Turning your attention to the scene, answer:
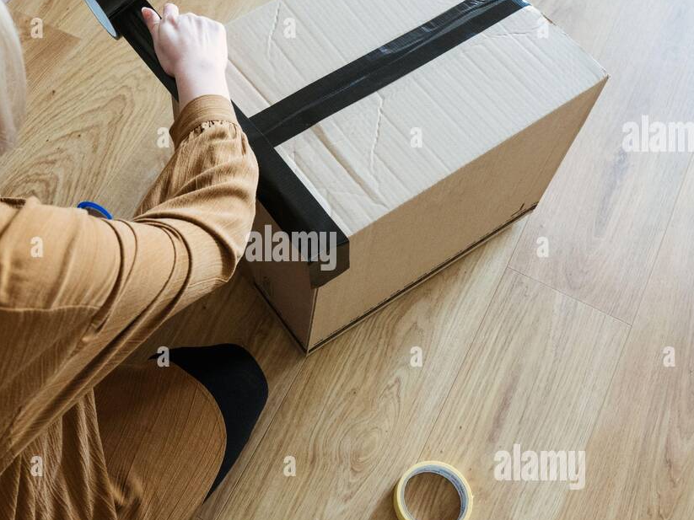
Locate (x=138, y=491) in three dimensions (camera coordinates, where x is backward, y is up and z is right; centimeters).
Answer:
(-89, -27, -24)

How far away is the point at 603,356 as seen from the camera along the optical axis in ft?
4.22

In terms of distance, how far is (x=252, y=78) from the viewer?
3.32ft

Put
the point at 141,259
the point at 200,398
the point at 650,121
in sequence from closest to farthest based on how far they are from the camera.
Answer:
the point at 141,259 → the point at 200,398 → the point at 650,121

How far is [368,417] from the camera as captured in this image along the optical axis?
1207 mm

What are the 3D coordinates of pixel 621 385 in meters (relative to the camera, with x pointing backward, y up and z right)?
(-1.27, -0.20, 0.42)

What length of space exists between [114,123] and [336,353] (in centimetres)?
57

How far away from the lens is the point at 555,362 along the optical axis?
128cm

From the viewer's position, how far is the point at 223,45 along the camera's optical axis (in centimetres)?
95

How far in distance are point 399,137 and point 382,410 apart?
442 mm

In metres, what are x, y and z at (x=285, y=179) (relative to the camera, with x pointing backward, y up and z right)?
(-0.94, 0.09, -0.07)

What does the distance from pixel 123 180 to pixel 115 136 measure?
9 centimetres

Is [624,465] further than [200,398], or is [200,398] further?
[624,465]

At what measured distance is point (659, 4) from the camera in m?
1.61

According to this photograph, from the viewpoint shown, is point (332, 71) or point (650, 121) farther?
point (650, 121)

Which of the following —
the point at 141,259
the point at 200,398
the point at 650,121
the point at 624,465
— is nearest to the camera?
the point at 141,259

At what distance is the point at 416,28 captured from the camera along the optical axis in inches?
41.5

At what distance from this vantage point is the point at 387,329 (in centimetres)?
128

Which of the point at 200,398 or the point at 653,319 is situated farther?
the point at 653,319

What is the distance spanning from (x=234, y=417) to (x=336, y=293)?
212mm

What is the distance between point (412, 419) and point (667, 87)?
0.80 meters

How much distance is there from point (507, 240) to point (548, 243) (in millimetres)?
69

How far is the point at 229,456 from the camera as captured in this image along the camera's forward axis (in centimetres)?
104
